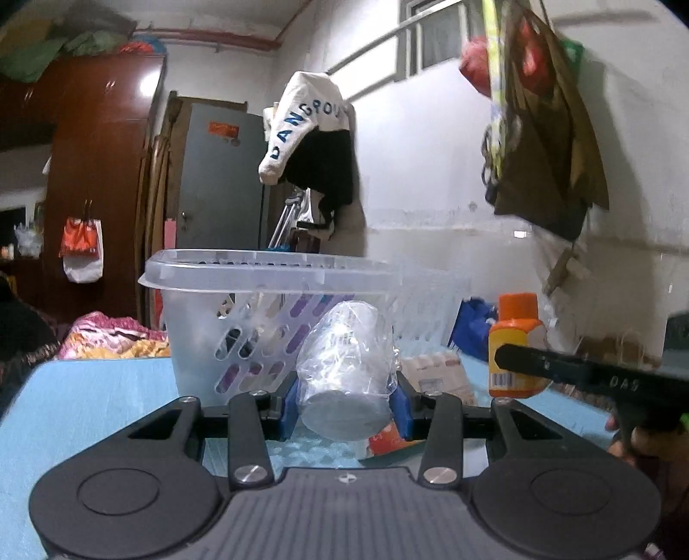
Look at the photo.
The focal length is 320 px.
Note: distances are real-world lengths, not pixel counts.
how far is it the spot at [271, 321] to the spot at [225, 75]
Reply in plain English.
Approximately 3.28m.
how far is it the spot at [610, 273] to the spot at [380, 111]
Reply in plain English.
Approximately 1.17m.
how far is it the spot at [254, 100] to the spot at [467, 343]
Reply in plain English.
Approximately 2.99m.
